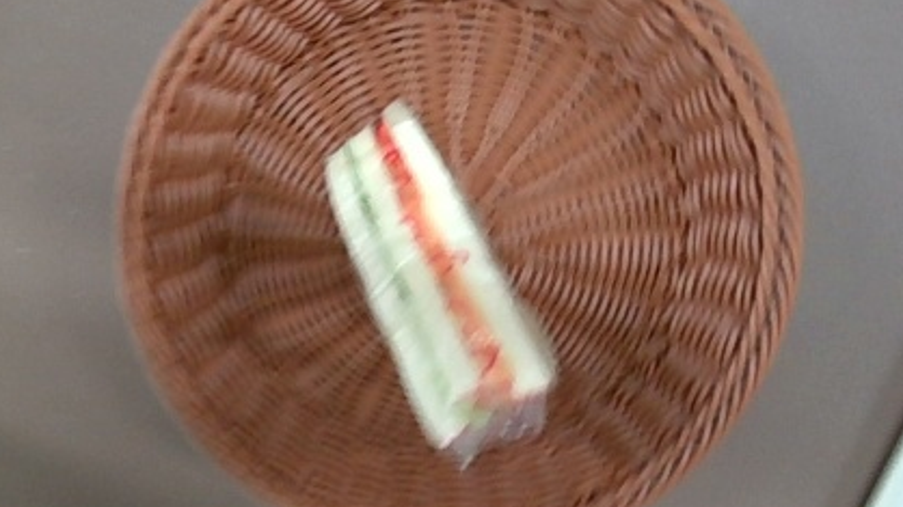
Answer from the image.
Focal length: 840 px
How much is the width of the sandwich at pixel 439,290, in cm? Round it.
Approximately 5 cm.
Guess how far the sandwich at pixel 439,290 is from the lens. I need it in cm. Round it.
That's 31 cm.
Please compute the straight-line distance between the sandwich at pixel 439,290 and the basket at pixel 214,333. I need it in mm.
approx 143 mm
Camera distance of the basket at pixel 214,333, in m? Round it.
It's about 0.41 m away.
